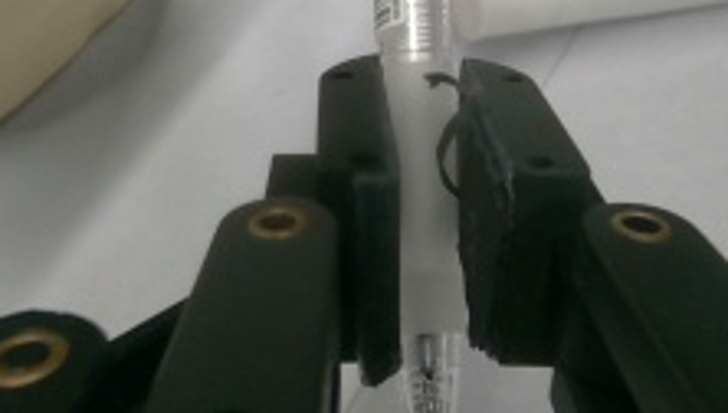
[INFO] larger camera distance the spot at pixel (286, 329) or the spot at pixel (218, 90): The spot at pixel (218, 90)
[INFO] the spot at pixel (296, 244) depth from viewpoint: 7.7 cm
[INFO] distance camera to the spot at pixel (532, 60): 17.7 cm
